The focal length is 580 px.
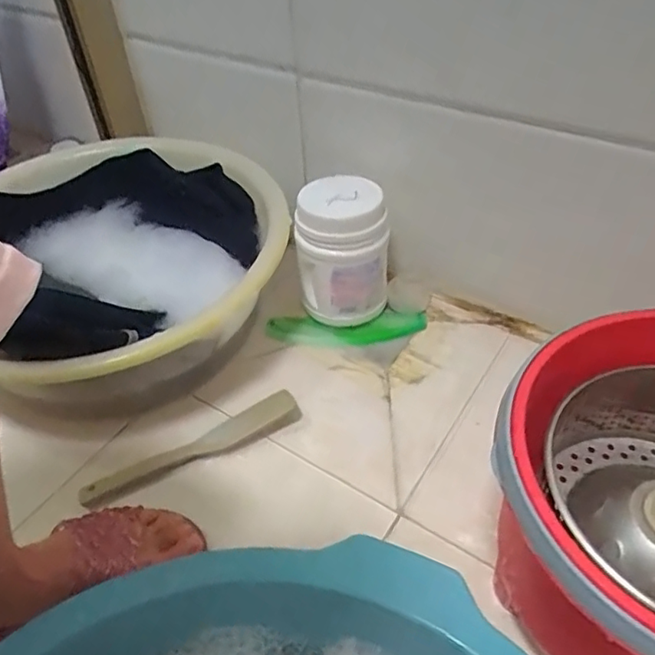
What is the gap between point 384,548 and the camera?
32.4 centimetres

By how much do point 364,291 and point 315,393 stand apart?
0.131 metres

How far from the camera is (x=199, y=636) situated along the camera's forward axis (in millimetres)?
349

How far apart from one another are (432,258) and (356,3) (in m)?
0.335

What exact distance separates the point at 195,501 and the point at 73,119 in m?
0.720

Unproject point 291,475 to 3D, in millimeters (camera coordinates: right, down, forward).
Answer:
(-37, 151, 588)

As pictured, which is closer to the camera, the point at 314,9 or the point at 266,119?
the point at 314,9

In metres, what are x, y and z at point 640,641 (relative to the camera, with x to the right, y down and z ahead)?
(0.151, 0.152, 0.279)

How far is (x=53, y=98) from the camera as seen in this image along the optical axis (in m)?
0.965

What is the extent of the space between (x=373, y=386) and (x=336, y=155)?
289 mm

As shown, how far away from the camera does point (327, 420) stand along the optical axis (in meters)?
0.634

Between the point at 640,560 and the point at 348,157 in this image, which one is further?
the point at 348,157

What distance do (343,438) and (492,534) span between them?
179 millimetres

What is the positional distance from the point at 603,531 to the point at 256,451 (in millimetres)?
333

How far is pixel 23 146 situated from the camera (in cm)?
104.4

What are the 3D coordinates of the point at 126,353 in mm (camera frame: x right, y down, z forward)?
(-186, 24, 532)

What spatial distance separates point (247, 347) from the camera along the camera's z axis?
2.307ft

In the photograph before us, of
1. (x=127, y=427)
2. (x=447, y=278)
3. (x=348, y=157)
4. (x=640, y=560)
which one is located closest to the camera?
(x=640, y=560)

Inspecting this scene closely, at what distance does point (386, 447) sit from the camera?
1.993ft

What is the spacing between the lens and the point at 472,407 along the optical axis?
0.621 metres

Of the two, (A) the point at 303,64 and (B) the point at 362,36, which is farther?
(A) the point at 303,64

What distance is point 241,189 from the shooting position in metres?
0.742

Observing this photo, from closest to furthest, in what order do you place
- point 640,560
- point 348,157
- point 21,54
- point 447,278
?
point 640,560, point 348,157, point 447,278, point 21,54
